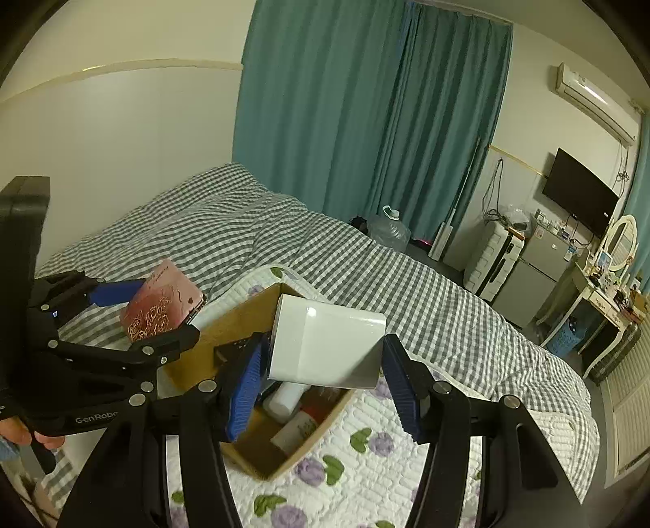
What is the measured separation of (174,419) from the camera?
0.061 metres

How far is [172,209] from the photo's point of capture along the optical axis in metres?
0.703

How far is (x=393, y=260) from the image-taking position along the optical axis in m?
0.629

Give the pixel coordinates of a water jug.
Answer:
[388,229]

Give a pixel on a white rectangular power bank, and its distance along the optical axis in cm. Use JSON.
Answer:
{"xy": [325, 345], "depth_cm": 11.0}

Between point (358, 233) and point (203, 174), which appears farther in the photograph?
point (203, 174)

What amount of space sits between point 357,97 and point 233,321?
5.763ft

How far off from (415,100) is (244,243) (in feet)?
7.193

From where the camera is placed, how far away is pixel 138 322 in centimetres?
15.4

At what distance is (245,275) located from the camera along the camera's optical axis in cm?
49.1

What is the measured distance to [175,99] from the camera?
572 millimetres

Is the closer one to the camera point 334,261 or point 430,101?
point 334,261

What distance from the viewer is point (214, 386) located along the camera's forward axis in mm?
76

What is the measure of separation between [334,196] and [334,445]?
71.30 inches

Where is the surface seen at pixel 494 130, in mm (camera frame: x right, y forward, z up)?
(1422, 1495, 1191)

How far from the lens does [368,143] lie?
1.923m

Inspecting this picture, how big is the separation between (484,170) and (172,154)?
2.196m

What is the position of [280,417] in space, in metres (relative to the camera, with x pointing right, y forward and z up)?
(-0.062, 0.310, -0.205)
